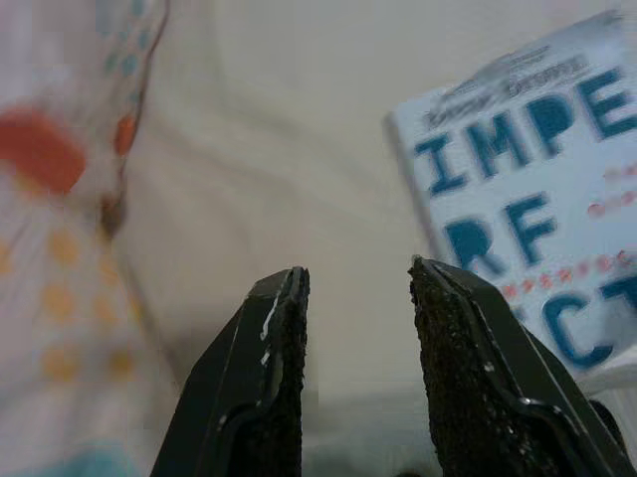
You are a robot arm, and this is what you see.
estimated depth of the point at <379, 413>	25.1 centimetres
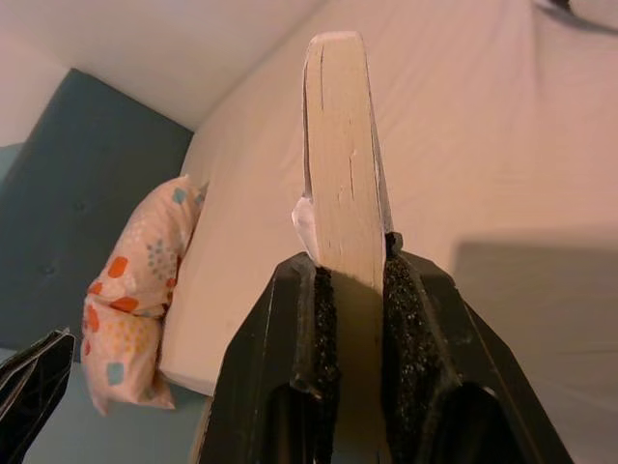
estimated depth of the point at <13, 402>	20.7 centimetres
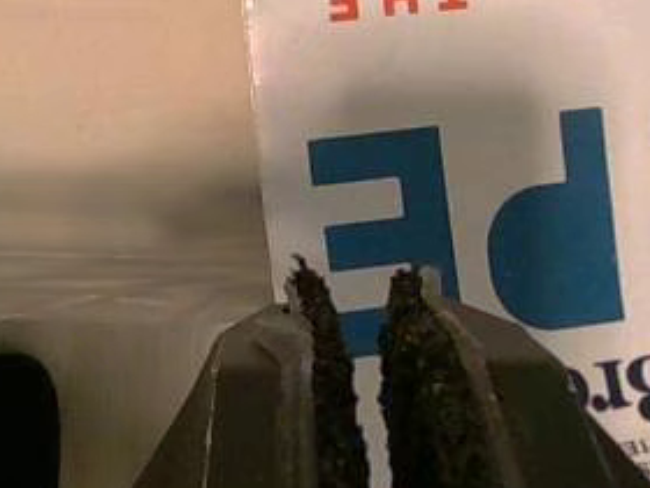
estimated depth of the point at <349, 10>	16.3 centimetres
